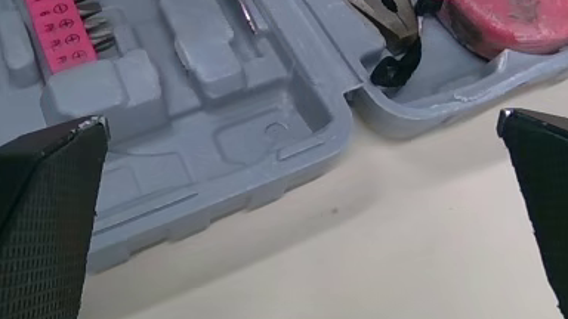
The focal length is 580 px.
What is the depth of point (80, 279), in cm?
8.6
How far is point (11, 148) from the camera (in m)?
0.080
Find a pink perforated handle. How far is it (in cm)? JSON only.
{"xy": [62, 37], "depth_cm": 19.5}
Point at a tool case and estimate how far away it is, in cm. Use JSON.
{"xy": [224, 112], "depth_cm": 19.1}
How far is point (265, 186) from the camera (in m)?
0.169
